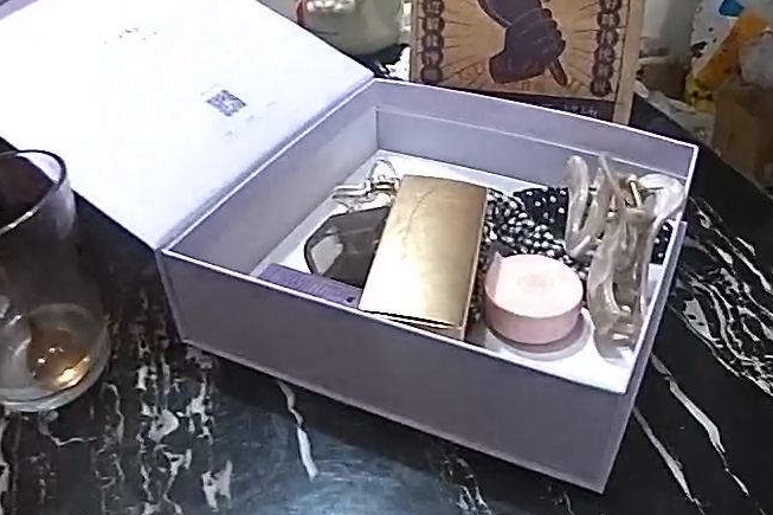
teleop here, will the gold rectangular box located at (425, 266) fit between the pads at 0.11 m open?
Yep
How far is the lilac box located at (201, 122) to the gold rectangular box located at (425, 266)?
It's about 16.7 cm.
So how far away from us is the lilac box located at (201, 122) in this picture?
39.0 cm.
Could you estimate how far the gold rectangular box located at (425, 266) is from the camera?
Roughly 31.5 cm from the viewpoint.
